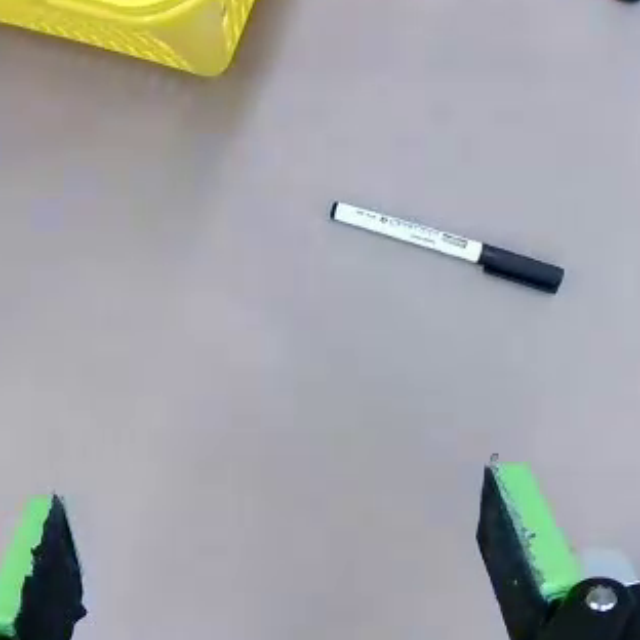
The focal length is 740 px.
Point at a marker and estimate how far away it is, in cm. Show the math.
Position in the image: (499, 263)
Endpoints: (333, 207), (561, 282)
Apparent size = √((561 − 333)² + (282 − 207)²) = 240 px
Physical size ≈ 13.8 cm
Depth = focal length × physical size ÷ apparent size = 740 × 13.8 ÷ 240 = 42.5 cm
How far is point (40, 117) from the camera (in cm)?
45.8
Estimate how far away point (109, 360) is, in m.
0.439
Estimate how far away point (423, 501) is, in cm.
40.3
